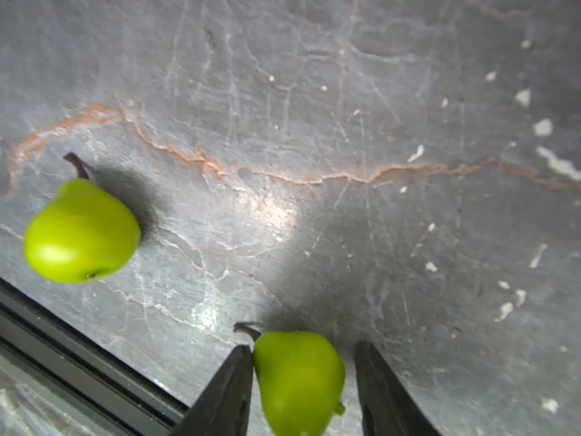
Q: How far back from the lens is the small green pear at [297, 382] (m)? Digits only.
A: 0.080
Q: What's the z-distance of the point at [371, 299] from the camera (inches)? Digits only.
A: 3.4
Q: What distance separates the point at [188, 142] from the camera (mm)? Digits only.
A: 89
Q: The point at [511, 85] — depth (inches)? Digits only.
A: 2.3
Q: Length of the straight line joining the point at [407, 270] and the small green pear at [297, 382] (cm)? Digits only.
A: 5.0
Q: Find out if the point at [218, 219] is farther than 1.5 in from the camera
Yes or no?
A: Yes
